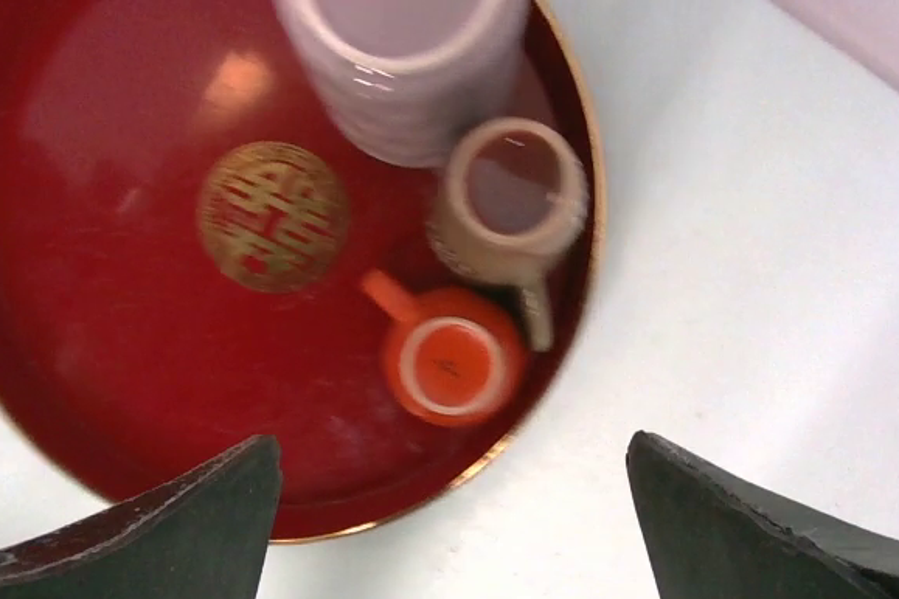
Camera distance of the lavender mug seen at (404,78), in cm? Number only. 19.7
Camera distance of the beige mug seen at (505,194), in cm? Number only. 20.1
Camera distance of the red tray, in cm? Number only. 29.0
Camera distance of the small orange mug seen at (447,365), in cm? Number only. 23.5
